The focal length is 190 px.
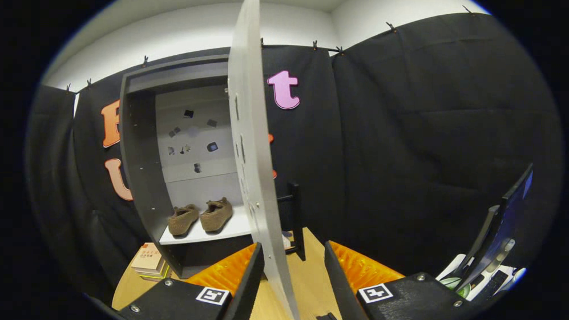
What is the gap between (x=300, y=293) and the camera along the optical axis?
514 mm

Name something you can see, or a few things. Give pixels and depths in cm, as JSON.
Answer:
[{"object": "wooden table", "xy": [315, 291], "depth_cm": 51.0}]

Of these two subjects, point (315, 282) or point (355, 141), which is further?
point (355, 141)

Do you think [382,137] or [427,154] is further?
[382,137]

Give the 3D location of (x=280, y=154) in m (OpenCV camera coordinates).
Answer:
(-0.023, -0.038, 1.076)

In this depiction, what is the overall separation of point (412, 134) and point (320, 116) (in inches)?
21.49

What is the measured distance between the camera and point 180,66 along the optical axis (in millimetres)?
425

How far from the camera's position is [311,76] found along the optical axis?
105.4cm

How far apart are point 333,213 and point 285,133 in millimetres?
673

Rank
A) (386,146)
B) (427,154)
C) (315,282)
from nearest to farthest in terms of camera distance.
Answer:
(315,282) → (427,154) → (386,146)

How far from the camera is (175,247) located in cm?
56.4

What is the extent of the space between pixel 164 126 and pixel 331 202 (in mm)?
1066

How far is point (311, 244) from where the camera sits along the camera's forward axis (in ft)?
2.71

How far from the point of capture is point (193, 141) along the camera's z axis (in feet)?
2.37

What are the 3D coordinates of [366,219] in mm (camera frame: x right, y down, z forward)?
(511, 426, 1032)

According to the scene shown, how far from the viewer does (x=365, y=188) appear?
3.371 feet

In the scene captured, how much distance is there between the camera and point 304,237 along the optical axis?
0.90 metres

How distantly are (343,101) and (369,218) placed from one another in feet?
2.79
